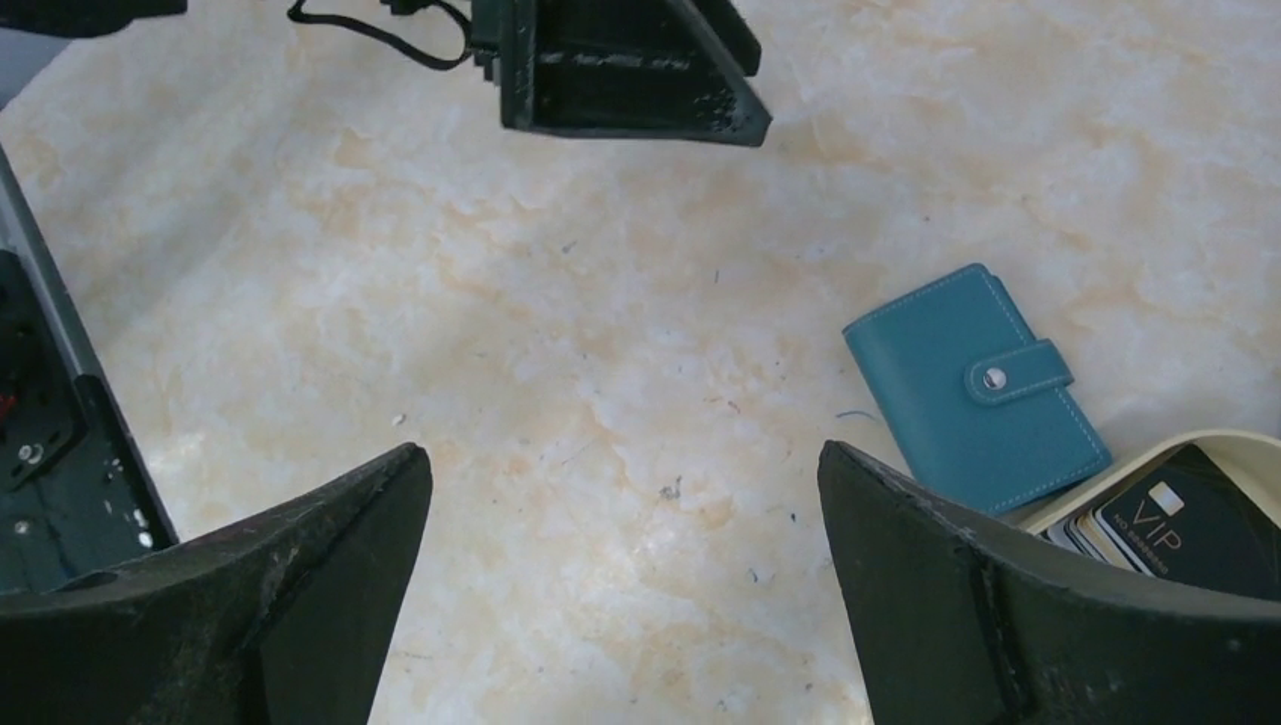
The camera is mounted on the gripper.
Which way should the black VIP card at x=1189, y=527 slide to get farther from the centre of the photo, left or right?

Right

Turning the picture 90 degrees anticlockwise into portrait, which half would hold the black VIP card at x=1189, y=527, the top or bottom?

Top

